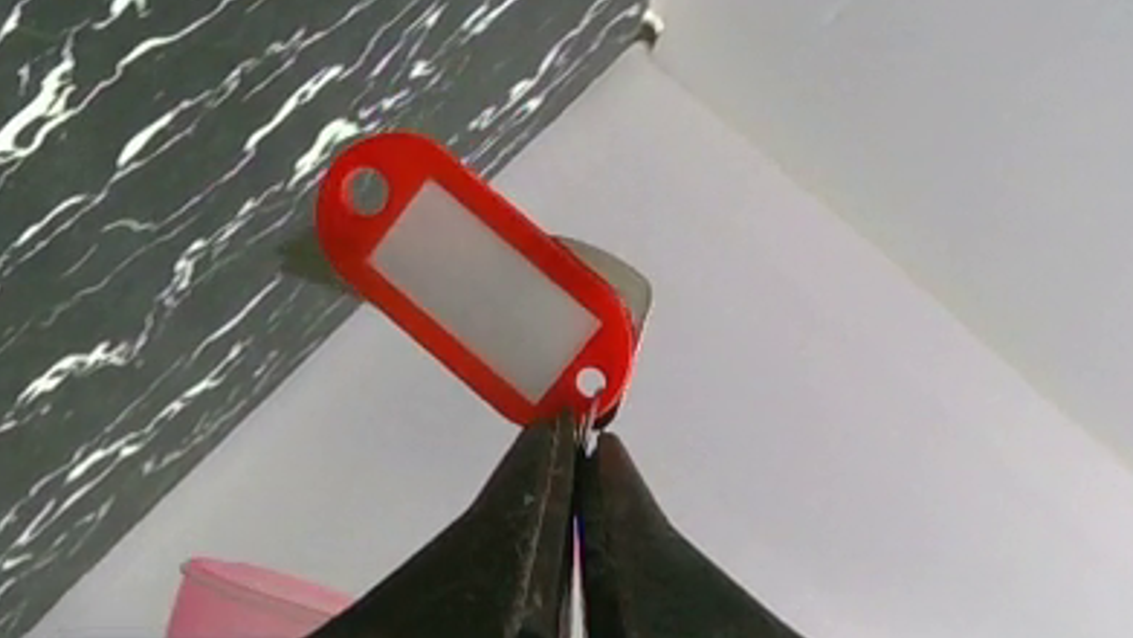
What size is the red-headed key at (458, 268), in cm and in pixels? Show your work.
Physical size ~ 5.0 cm
Endpoints: (331, 164), (617, 400)
Size in the image = sqrt((617 - 331)**2 + (400 - 164)**2) = 371 px
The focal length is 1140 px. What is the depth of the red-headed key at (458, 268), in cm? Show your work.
Depth = focal length * physical size / size in the image = 1140 * 5.0 / 371 = 15.4 cm
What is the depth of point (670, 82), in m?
0.892
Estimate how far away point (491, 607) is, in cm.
8.3
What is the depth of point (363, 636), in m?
0.076
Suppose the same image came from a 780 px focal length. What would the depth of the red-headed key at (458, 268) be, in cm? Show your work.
Depth = focal length * physical size / size in the image = 780 * 5.0 / 371 = 10.5 cm
